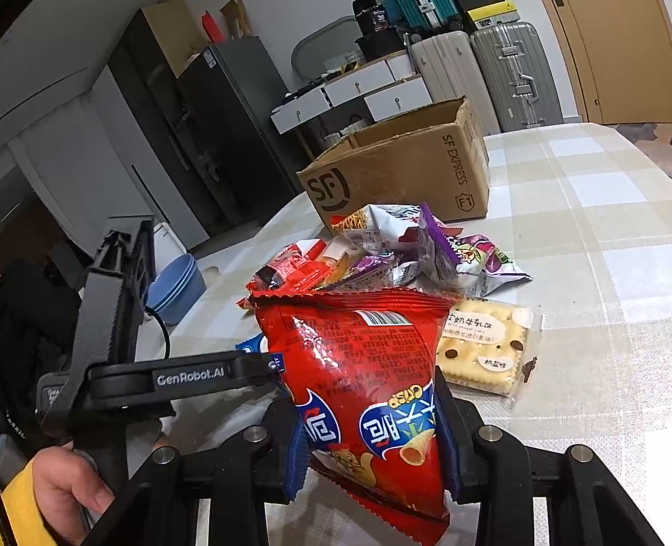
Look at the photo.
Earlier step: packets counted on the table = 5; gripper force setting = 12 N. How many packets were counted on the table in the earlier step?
5 packets
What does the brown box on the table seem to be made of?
Corrugated cardboard
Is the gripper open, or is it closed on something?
The gripper is closed around a red snack packet.
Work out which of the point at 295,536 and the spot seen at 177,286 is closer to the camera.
point at 295,536
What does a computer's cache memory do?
It keeps frequently used data close to the processor so it can be reached quickly.
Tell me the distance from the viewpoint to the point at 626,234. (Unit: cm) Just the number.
17.3
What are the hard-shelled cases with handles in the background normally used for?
They are normally used for carrying clothes and belongings when travelling.
